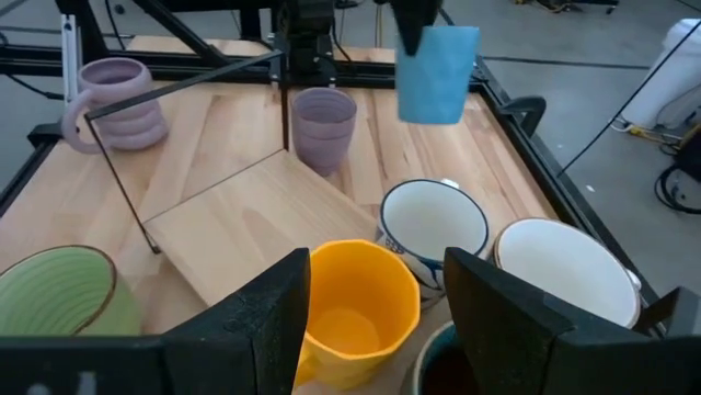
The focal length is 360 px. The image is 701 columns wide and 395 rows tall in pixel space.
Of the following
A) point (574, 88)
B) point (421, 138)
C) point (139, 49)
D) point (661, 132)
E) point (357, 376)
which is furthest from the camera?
point (574, 88)

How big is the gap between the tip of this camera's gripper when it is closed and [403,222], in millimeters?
175

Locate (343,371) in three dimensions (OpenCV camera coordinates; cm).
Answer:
(-0.3, 11.2, 23.2)

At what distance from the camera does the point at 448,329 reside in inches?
8.41

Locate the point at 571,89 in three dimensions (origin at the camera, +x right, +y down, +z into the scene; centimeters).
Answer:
(172.7, -85.6, 272.2)

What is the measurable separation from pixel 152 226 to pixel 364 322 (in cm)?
24.6

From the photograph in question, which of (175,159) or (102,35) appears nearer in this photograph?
(175,159)

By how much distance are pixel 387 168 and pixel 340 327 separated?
11.82 inches

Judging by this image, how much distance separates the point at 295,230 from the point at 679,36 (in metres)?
2.789

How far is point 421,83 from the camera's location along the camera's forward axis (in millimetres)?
385

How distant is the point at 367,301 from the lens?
301 millimetres

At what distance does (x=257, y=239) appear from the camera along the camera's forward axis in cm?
38.4

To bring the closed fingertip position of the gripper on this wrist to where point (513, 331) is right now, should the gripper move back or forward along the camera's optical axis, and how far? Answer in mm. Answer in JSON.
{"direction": "back", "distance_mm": 39}

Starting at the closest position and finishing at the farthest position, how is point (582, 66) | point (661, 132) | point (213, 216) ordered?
1. point (213, 216)
2. point (661, 132)
3. point (582, 66)

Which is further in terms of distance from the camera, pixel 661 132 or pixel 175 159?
pixel 661 132

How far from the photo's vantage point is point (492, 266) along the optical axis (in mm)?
90

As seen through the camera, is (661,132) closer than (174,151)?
No

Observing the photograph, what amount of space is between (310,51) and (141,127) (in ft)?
1.056

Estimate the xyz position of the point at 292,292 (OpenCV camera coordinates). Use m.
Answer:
(-0.012, 0.021, 0.080)

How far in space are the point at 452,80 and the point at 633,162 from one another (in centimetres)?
240.5

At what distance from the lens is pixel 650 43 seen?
3.556 metres

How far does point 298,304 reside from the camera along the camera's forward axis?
0.087 meters

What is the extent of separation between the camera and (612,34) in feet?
11.913

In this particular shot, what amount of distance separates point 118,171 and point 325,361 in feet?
1.407

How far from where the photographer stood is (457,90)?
1.280ft

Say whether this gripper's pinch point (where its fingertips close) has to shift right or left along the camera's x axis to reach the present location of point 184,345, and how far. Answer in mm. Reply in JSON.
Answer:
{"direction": "left", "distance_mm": 28}

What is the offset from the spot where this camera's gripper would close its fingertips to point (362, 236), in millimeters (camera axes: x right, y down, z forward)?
(5, 22, 292)
